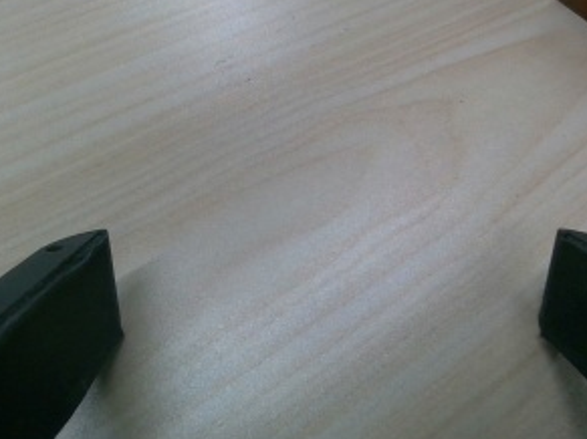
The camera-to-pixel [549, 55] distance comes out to 146 mm.
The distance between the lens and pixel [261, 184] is 120 mm.
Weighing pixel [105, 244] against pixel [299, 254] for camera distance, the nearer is pixel [105, 244].
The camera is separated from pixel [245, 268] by 110 mm.
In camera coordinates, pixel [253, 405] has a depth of 97 mm.
